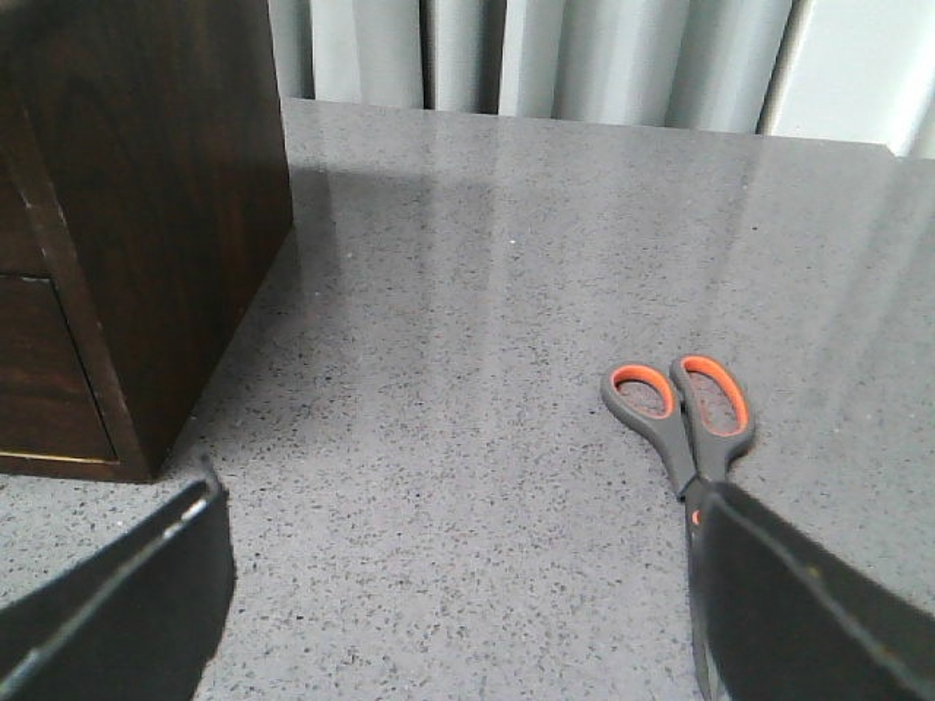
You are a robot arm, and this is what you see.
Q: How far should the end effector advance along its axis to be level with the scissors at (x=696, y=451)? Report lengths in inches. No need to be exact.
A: 8 inches
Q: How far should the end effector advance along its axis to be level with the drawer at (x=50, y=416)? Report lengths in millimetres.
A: 183 millimetres
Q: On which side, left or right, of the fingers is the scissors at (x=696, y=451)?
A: Right
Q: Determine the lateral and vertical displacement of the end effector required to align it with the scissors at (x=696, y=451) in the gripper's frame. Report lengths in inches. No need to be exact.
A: 4 inches to the right, 4 inches down
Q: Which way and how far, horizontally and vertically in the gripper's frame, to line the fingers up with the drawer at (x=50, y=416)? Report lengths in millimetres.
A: 180 millimetres to the left, 72 millimetres down
